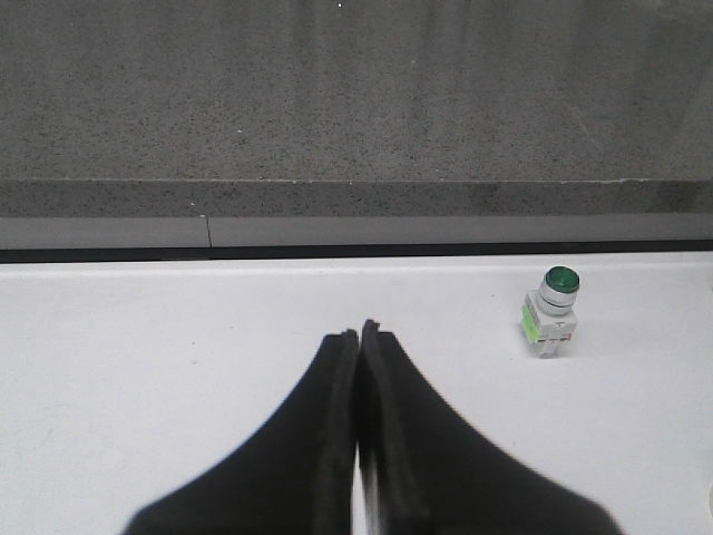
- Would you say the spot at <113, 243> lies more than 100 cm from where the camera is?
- No.
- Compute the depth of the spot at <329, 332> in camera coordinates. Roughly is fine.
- 46 cm.
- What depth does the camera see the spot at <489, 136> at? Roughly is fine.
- 54 cm.
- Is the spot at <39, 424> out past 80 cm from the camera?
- No.
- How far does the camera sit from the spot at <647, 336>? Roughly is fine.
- 48 cm.
